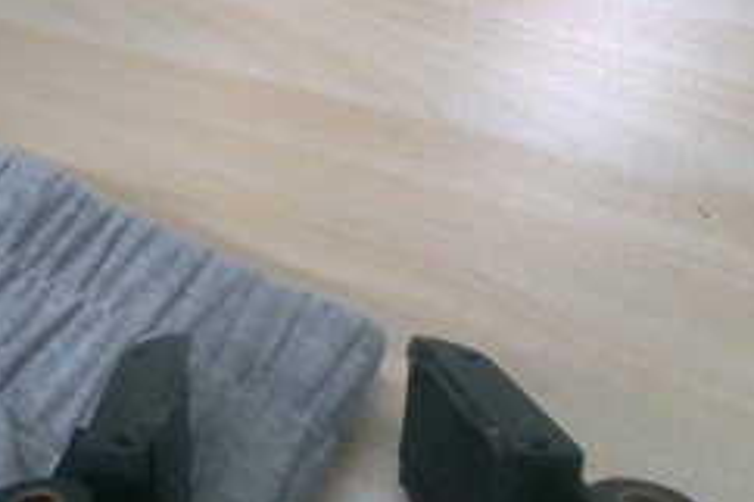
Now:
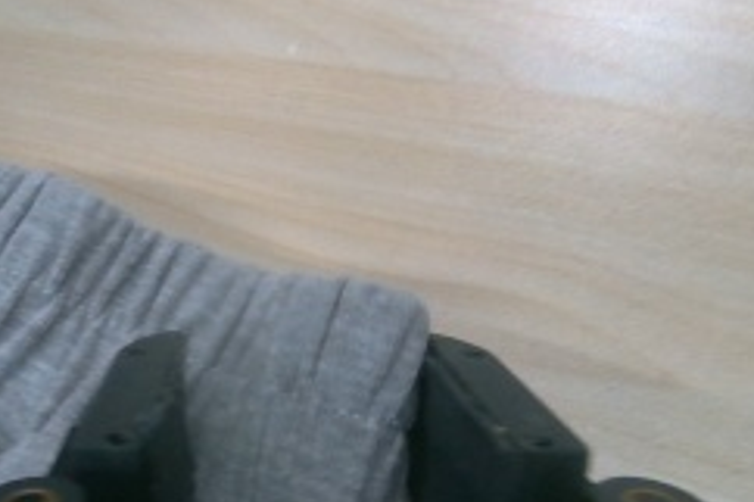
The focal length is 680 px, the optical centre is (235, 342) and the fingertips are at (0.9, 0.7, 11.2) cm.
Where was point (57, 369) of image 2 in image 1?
out of view
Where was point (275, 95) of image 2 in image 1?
[233, 107]
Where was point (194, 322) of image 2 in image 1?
[134, 288]
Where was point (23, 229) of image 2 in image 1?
out of view
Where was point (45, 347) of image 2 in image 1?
out of view
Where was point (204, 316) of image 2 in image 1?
[146, 283]
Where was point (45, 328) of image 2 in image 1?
out of view
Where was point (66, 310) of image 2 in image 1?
[18, 271]
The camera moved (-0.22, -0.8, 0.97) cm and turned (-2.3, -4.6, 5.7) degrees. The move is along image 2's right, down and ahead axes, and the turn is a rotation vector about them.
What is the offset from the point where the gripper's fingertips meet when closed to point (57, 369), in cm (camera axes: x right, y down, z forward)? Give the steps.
Match in image 1: out of view, so can't triangulate
Depth ≈ 11.1 cm
Right of the camera = (x - centre x) * depth / focal length = (57 - 235) * 11.1 / 680 = -2.9 cm
Down from the camera = (y - centre y) * depth / focal length = (369 - 342) * 11.1 / 680 = 0.4 cm
Offset = (right, down, depth) - fingertips = (-2.9, 0.4, 11.1) - (0.9, 0.7, 11.2) = (-3.8, -0.3, -0.1) cm
If I closed now, would that point be between the fingertips? maybe
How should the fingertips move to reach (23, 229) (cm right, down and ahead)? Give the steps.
Match in image 1: out of view, so can't triangulate
Depth ≈ 12.7 cm
Right of the camera = (x - centre x) * depth / focal length = (23 - 235) * 12.7 / 680 = -4.0 cm
Down from the camera = (y - centre y) * depth / focal length = (229 - 342) * 12.7 / 680 = -2.1 cm
Offset = (right, down, depth) - fingertips = (-4.0, -2.1, 12.7) - (0.9, 0.7, 11.2) = (-4.9, -2.8, 1.5) cm
If I closed now, would that point be between the fingertips? no
